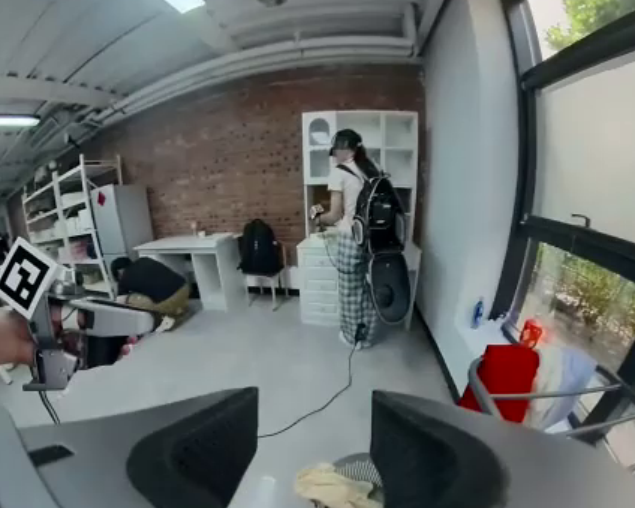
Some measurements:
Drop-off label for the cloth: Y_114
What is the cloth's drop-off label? The cloth's drop-off label is Y_114.
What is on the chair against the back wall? It is a black backpack.
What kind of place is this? An indoor room or workspace
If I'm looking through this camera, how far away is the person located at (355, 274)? 1.49 m.
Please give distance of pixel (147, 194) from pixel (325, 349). 3.14 m.
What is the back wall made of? Brick
